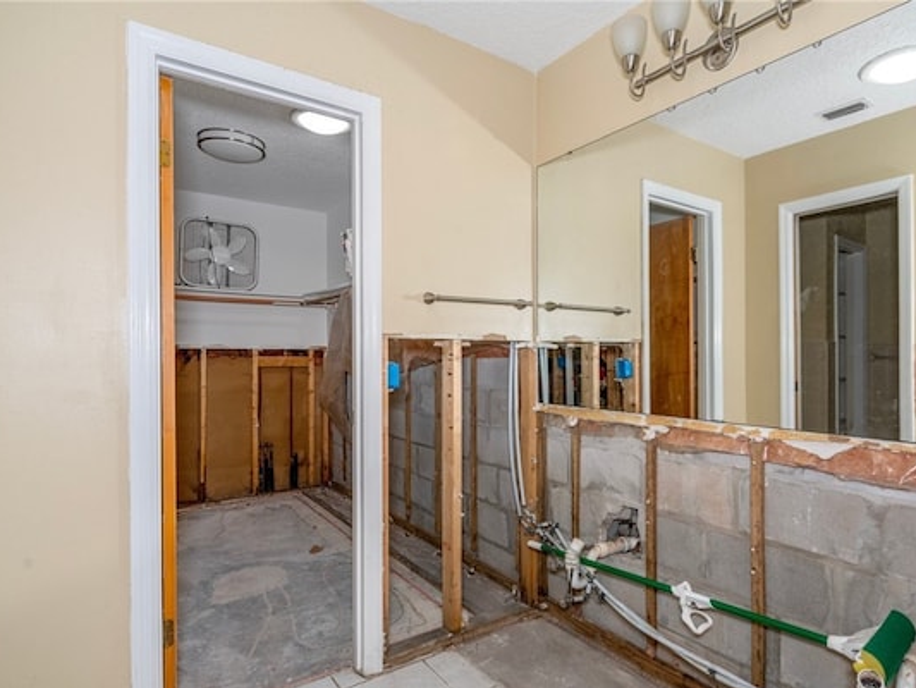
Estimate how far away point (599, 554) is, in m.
2.135
